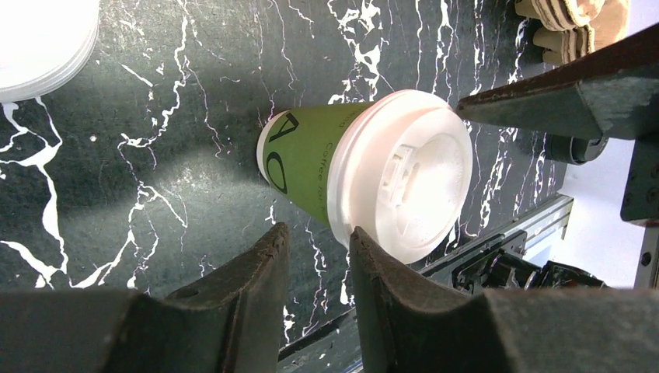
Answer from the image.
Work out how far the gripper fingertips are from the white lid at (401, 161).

4.7 cm

